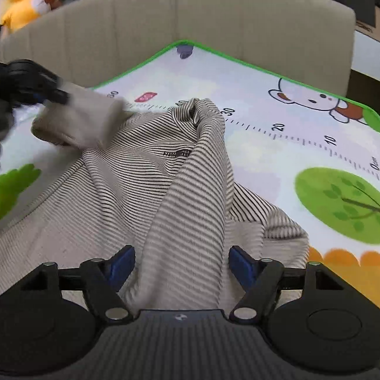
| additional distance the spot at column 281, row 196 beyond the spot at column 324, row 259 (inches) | 2.6 |
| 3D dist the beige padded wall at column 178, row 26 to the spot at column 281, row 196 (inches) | 21.4 |
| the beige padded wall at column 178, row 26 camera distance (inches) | 19.1 |
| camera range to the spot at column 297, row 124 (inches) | 14.4 |
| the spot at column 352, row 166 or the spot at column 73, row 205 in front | spot at column 73, row 205 |
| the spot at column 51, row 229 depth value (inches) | 8.0 |
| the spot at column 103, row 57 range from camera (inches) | 22.0 |
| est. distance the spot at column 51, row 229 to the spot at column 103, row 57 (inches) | 23.5 |
